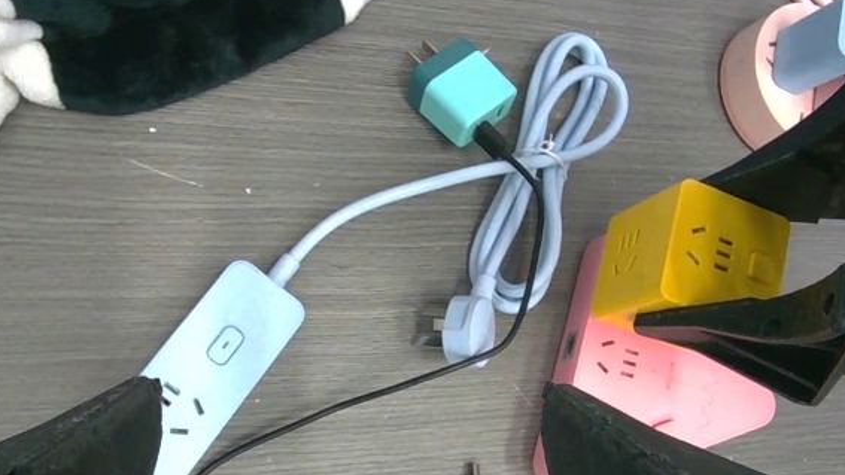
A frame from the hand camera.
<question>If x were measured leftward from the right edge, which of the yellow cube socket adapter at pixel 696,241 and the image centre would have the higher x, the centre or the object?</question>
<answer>the centre</answer>
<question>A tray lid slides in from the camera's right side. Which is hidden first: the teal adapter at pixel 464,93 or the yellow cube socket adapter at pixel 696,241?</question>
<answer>the yellow cube socket adapter</answer>
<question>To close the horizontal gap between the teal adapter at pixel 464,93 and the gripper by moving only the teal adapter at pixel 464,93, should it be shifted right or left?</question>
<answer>left</answer>
